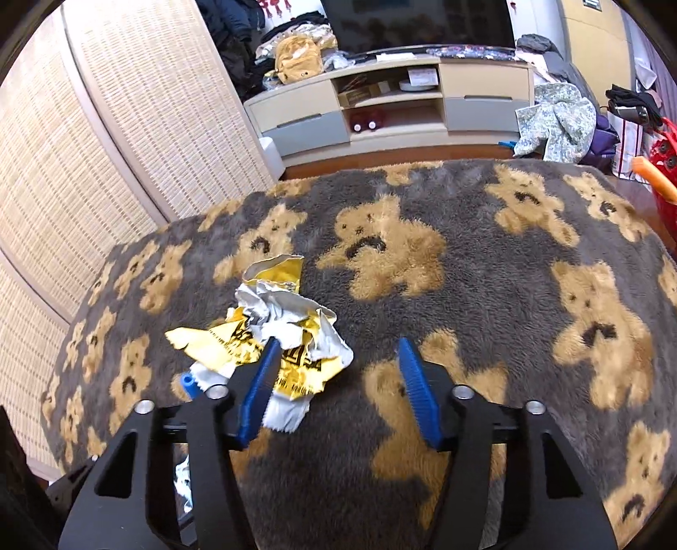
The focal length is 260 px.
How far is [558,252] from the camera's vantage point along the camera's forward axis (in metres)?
0.160

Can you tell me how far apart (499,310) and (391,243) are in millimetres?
107

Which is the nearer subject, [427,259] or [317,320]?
[317,320]

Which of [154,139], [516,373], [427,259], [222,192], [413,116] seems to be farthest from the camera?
[413,116]

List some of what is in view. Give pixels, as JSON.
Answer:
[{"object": "red basket", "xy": [664, 157]}, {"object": "wrapper", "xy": [271, 334]}]

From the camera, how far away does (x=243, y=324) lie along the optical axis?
5.43 inches

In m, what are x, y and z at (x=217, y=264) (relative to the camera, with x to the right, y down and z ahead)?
(-0.138, -0.016, 0.277)

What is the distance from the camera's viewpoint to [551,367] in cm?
11.4

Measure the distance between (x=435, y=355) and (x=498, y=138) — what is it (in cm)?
136.4

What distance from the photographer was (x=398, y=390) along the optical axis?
14.2cm

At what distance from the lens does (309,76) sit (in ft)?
3.236

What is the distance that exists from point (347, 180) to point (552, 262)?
0.248 meters

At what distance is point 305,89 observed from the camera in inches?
40.21

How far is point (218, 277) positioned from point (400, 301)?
191 mm

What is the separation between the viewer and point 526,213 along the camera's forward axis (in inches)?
7.71

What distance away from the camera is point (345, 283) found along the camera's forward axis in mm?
206

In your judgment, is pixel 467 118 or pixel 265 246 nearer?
pixel 265 246

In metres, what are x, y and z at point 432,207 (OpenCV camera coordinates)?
(0.092, -0.068, 0.234)
